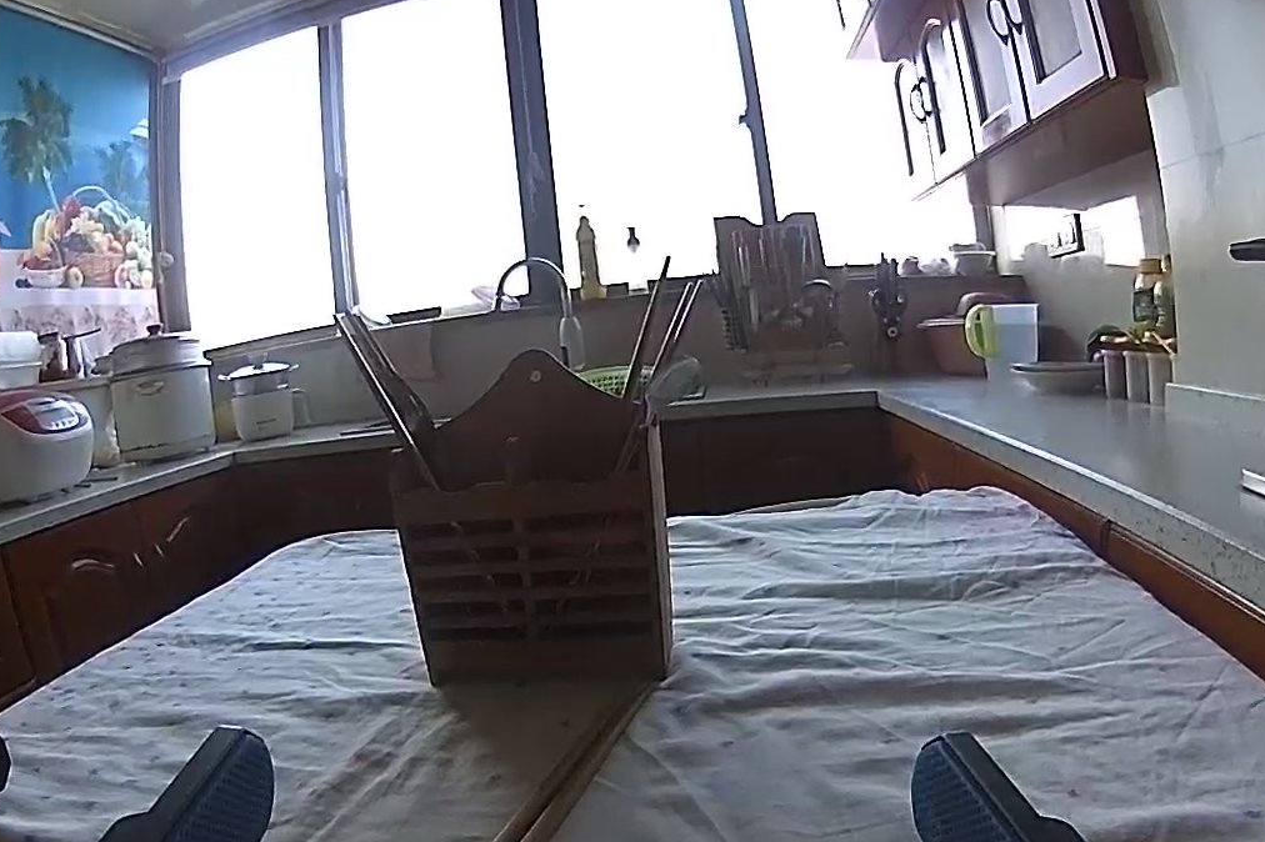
Input: Which way should the rice cooker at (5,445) slide to reach the nearer side edge of the photo, right or left?
Output: left
Input: Someone directly in front of the camera, looking back at it, wants to face the rice cooker. Should they turn right or left?
Output: right
